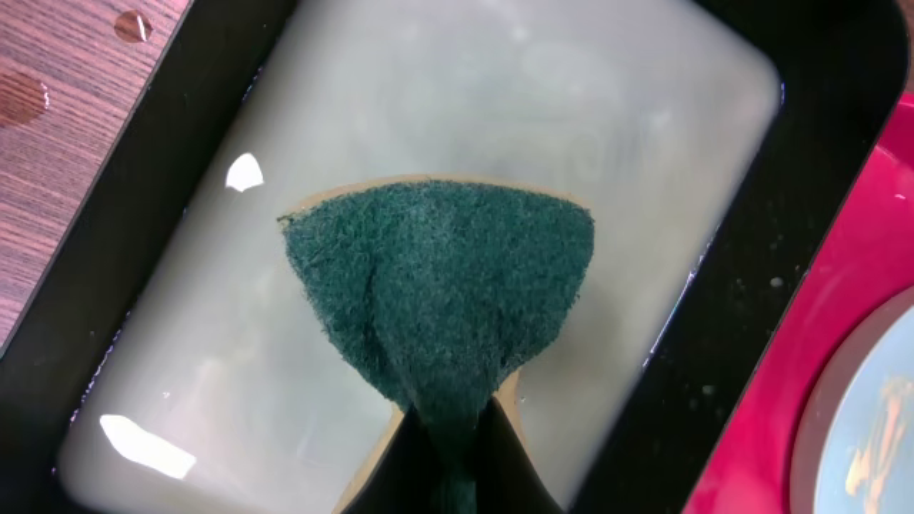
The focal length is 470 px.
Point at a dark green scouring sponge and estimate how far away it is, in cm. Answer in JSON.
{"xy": [439, 263], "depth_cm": 8.0}
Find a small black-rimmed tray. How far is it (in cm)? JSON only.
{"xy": [833, 44], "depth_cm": 15.6}
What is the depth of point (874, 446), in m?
0.198
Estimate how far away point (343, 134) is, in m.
0.156
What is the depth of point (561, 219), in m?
0.083
